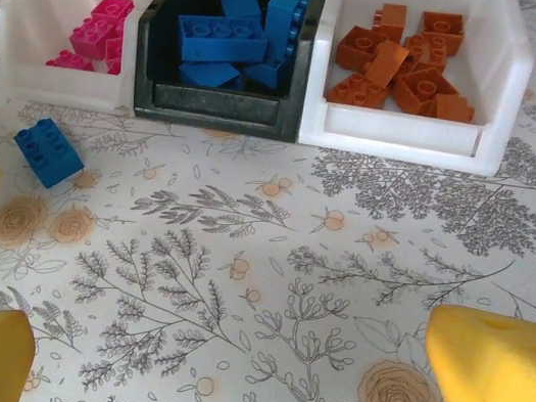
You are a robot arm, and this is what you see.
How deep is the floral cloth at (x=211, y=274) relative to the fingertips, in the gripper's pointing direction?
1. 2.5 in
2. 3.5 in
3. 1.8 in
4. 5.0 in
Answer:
4. 5.0 in
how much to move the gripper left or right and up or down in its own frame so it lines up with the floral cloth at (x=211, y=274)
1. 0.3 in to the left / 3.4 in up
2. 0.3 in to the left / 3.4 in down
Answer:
2. 0.3 in to the left / 3.4 in down
